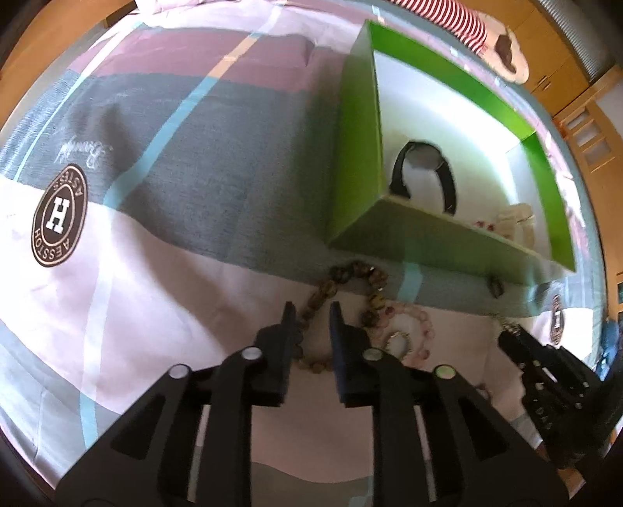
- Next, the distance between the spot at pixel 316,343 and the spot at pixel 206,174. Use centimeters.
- 12.7 cm.
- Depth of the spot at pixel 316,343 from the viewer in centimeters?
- 13.3 cm.
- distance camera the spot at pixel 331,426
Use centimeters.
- 12.0 cm.
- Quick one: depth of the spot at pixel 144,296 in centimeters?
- 10.7 cm.
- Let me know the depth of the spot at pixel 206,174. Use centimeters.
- 14.3 cm.
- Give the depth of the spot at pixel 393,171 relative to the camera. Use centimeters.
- 16.7 cm.
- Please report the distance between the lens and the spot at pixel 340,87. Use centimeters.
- 19.7 cm.
